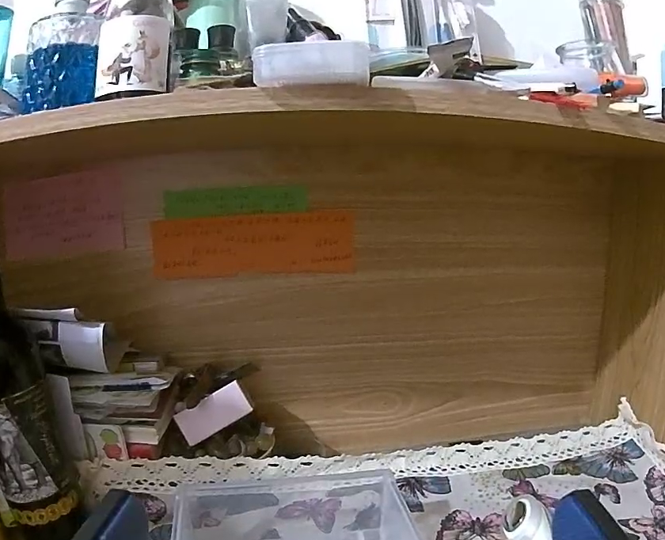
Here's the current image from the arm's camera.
point column 444, row 459 distance from viewpoint (centimeters): 46.1
depth reading for point column 461, row 507 (centimeters): 40.2
depth to point column 164, row 308 (centimeters): 48.9
depth of point column 529, row 409 (centimeters): 55.5
point column 226, row 133 vs point column 519, row 447 farther: point column 519, row 447
point column 444, row 406 z-depth (centimeters): 54.2
point column 444, row 459 → point column 164, row 308 length (centimeters): 33.2
